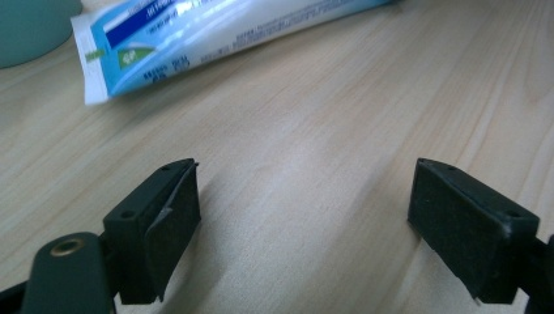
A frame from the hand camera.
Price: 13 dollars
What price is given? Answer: 13 dollars
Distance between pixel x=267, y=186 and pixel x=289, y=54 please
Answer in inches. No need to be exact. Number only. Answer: 3
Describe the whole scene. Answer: Two black gripper jaws are open over a light wood-grain surface. A white-and-blue tube lies near the top of the view, and part of a teal object shows in the upper left corner.
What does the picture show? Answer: It shows a close-up view between two black gripper jaws of a wood-grain surface with a white-and-blue tube lying on it.
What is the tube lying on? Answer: The tube is lying on a light wood-grain surface.
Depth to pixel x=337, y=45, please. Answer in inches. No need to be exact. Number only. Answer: 6
